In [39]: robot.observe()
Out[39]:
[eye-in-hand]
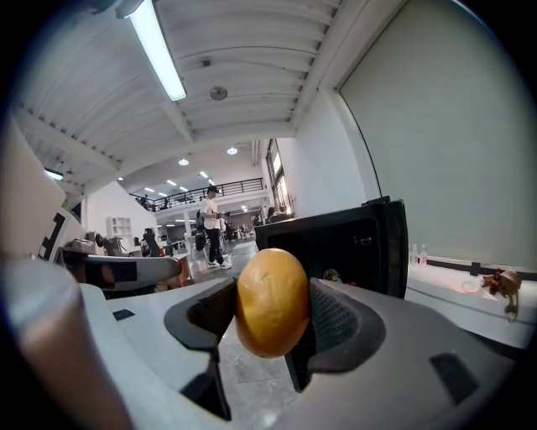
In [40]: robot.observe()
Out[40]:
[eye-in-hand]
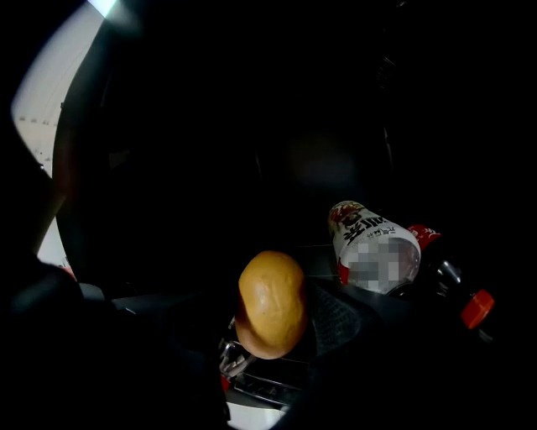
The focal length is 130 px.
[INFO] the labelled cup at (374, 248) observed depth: 0.3 ft
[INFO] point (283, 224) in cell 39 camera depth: 1.2 ft
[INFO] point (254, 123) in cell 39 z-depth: 7.4 ft
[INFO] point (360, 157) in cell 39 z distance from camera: 3.8 ft
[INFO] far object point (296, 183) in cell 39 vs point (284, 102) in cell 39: point (296, 183) in cell 39
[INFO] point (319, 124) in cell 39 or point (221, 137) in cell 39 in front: point (319, 124) in cell 39
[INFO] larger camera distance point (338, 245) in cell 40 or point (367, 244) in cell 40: point (338, 245) in cell 40
